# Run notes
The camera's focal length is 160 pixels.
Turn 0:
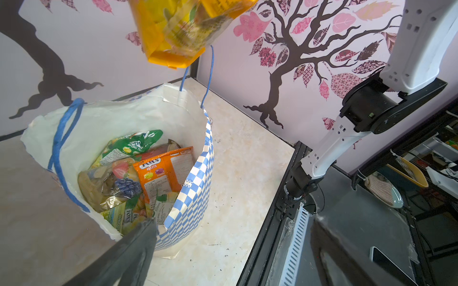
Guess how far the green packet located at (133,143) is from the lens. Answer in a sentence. The z-distance from the camera to the green packet located at (133,143) is 38.1 centimeters.
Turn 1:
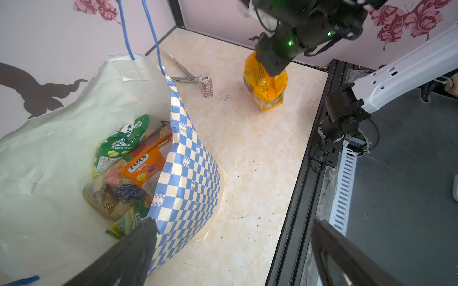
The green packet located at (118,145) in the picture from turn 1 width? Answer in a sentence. A grasp on the green packet located at (118,145) in the picture from turn 1 requires a jaw opening of about 5.1 centimeters.
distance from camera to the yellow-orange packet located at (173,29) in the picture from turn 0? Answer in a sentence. The yellow-orange packet located at (173,29) in the picture from turn 0 appears at a camera distance of 15.7 centimeters.
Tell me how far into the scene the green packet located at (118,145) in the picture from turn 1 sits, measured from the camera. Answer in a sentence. The green packet located at (118,145) in the picture from turn 1 lies at roughly 32.6 centimeters from the camera.
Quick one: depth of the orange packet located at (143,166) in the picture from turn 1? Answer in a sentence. The range from the camera to the orange packet located at (143,166) in the picture from turn 1 is 29.8 centimeters.
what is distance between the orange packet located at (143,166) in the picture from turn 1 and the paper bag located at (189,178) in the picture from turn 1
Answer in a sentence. The segment joining the orange packet located at (143,166) in the picture from turn 1 and the paper bag located at (189,178) in the picture from turn 1 has a length of 14.5 centimeters.
